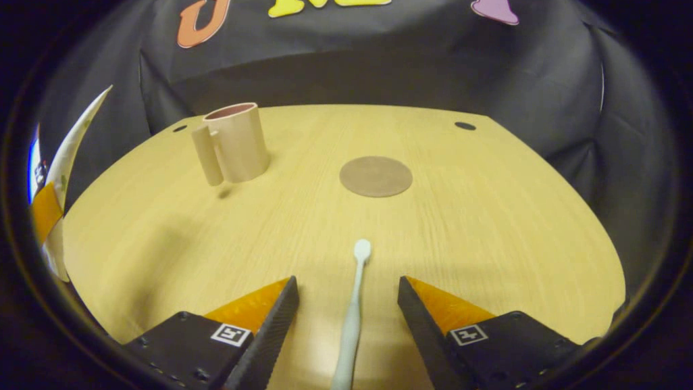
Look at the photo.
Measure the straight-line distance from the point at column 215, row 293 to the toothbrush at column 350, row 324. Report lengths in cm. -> 11.3 cm.
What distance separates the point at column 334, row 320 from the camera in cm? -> 12.7 cm.
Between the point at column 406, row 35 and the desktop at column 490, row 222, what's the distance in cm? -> 53.0 cm.
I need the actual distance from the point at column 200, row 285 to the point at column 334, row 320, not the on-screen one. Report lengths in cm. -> 11.9 cm.
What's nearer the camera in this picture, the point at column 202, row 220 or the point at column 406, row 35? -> The point at column 202, row 220.
